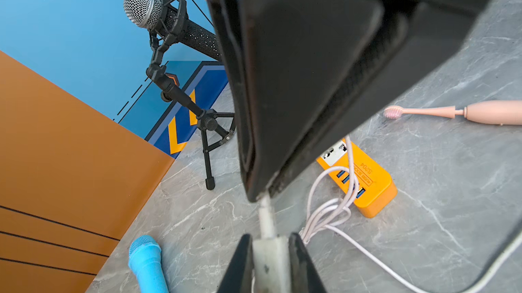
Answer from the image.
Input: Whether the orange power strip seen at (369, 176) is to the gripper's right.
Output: Yes.
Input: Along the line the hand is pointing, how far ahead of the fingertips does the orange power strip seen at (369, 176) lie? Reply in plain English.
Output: Along where the gripper points, the separation between its tips and the orange power strip seen at (369, 176) is 13.7cm.
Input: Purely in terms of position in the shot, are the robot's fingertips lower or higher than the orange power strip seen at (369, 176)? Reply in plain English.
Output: In the shot, the robot's fingertips appear lower than the orange power strip seen at (369, 176).
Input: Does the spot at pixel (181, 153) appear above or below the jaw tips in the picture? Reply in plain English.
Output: The spot at pixel (181, 153) appears above the jaw tips in the picture.
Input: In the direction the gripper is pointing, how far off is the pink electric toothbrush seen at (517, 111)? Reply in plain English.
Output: The pink electric toothbrush seen at (517, 111) lies ahead of the gripper tips, along the gripper axis, by 14.1cm.
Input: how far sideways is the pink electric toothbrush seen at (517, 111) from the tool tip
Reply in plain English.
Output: Compared with the fingertips, the pink electric toothbrush seen at (517, 111) sits off to the side by 24.4cm right.
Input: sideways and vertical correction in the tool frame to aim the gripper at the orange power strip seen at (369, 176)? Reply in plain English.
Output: The in-plane displacement from the gripper axis to the orange power strip seen at (369, 176) amounts to 11.0cm right and 8.5cm down.
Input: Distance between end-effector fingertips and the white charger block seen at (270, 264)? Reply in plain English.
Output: Right now, the white charger block seen at (270, 264) is 1.5cm from the gripper tips.
